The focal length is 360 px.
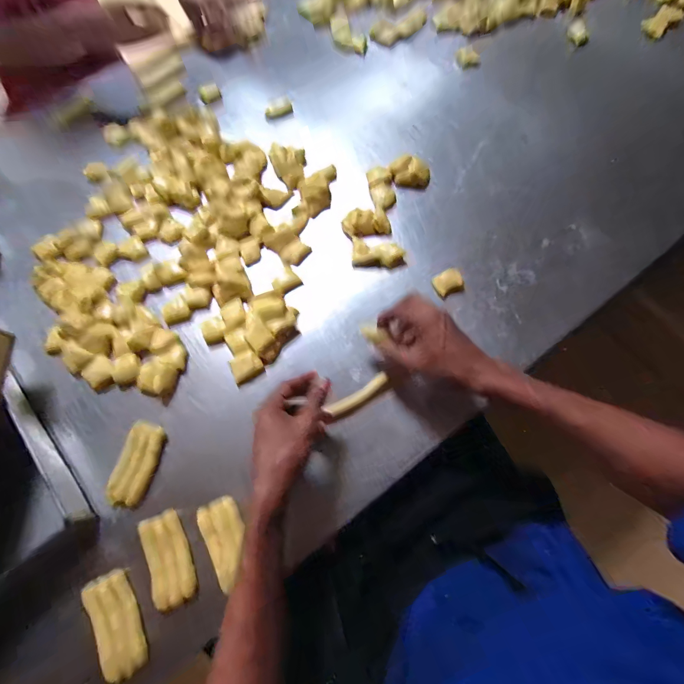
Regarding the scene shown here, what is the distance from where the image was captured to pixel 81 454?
485 mm

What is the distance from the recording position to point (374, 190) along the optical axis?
2.024ft

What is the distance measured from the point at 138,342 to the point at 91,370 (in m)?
0.075

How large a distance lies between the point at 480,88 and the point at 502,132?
0.103 metres

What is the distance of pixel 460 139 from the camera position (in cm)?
66.4

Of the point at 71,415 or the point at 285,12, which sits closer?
the point at 71,415

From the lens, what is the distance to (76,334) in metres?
0.526

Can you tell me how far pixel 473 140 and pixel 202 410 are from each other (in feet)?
2.145

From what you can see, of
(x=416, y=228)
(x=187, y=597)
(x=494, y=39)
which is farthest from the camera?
(x=494, y=39)

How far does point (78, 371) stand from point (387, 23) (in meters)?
0.897

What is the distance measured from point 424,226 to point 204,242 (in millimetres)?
362

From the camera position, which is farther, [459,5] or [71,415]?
[459,5]

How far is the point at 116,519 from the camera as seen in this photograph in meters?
0.458

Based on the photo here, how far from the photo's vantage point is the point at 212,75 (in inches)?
31.19

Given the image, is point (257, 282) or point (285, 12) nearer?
point (257, 282)

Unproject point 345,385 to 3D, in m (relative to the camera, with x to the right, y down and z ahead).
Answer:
(0.006, 0.063, 0.517)

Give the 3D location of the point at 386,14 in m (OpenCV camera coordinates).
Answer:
(0.098, -0.720, 0.789)

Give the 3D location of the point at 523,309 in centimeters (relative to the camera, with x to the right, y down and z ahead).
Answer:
(27.1, -4.9, 53.5)

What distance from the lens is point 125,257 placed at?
59.6 cm

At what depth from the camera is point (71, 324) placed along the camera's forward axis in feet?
1.741

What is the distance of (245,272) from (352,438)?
1.006ft

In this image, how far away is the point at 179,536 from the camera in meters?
0.437

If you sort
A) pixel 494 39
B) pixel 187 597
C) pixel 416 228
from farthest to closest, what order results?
pixel 494 39 > pixel 416 228 > pixel 187 597
